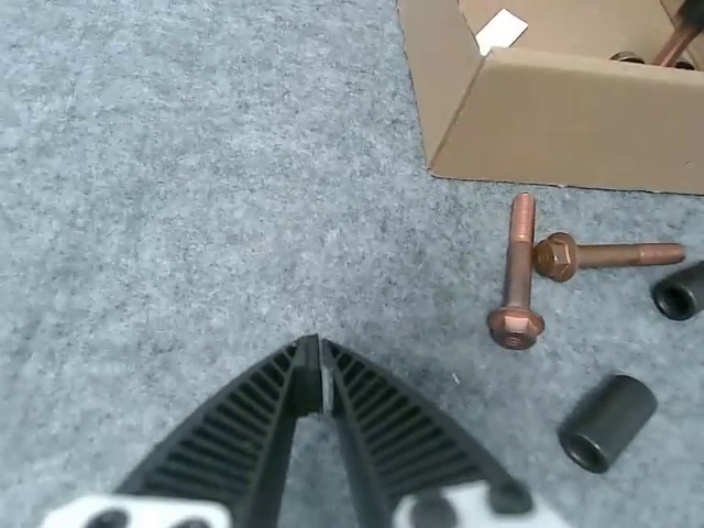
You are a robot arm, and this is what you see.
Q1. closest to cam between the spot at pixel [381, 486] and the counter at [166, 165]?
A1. The spot at pixel [381, 486]

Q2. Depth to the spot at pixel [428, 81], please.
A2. Approx. 0.229 m

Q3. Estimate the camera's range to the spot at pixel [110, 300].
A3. Approx. 0.178 m

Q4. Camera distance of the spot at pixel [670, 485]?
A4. Approx. 0.184 m

